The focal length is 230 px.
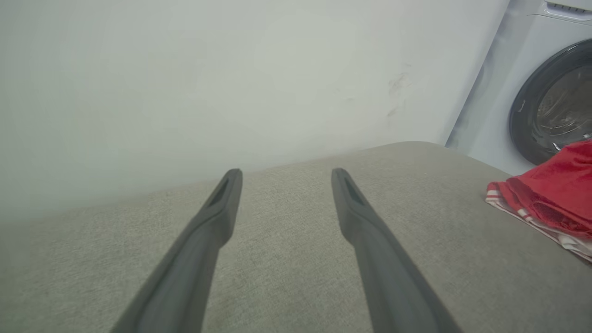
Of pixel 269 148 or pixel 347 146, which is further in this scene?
pixel 347 146

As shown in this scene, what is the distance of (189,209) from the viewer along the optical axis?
0.260 m

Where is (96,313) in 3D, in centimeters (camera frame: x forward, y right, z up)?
(15.0, -13.7, -10.8)

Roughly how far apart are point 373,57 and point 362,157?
314mm

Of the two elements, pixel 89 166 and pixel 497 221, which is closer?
pixel 497 221

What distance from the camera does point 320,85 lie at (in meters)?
0.539

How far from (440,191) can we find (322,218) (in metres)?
0.207

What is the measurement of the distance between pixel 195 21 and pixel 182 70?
0.261ft

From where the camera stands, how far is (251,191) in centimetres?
30.3

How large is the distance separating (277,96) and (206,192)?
27.4cm

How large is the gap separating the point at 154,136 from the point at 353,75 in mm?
466

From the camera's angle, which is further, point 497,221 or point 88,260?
point 497,221

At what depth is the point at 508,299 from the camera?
0.188 meters

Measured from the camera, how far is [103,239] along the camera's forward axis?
212 millimetres

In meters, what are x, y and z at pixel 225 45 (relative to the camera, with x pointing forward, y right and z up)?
(0.395, -0.121, 0.197)

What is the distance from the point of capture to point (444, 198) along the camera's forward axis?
12.68 inches

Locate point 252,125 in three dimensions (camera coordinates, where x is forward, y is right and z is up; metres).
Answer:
(0.487, -0.089, 0.071)

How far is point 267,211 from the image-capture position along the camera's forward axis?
26.5 cm

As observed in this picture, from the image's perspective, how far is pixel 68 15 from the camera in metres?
0.279

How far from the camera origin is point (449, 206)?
304 mm

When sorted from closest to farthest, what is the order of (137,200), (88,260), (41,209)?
(88,260) < (137,200) < (41,209)

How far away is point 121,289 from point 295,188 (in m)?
0.208

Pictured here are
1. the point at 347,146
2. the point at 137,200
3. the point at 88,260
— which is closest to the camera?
the point at 88,260
